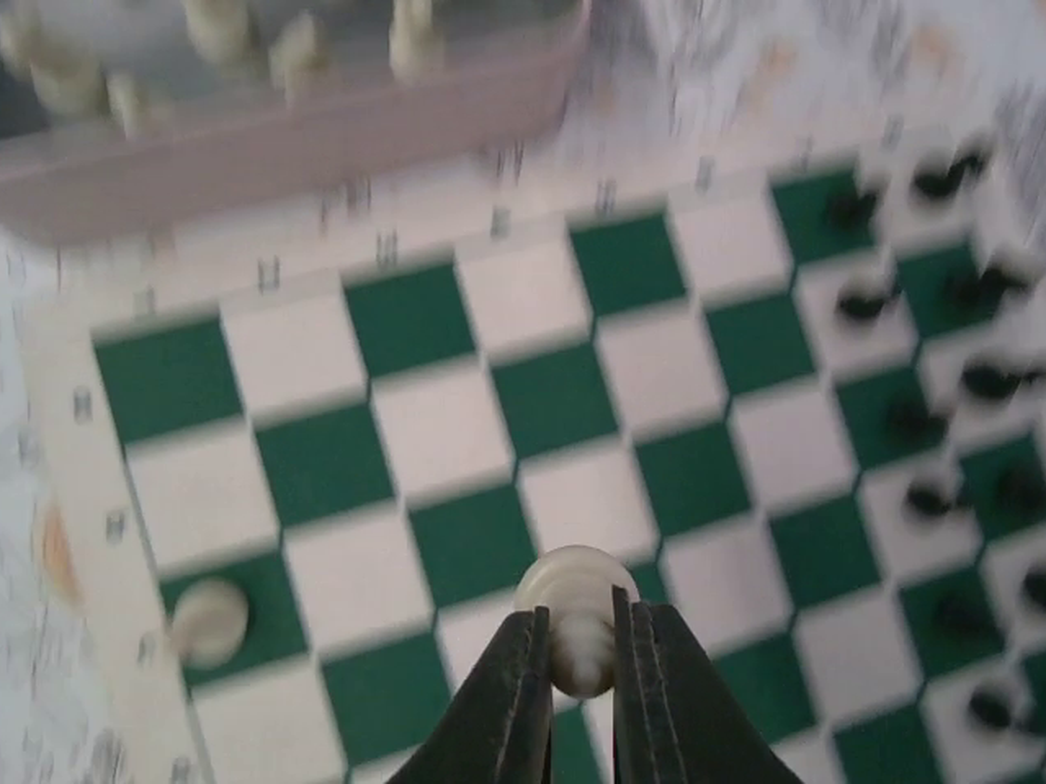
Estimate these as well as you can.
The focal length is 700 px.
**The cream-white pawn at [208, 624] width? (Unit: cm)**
Around 2.1 centimeters, I'd say.

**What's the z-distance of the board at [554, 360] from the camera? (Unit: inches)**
Estimated at 9.0 inches.

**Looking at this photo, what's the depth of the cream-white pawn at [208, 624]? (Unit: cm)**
Roughly 20.0 centimeters from the viewpoint.

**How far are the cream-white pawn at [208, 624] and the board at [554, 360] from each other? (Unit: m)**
I'd say 0.129 meters.

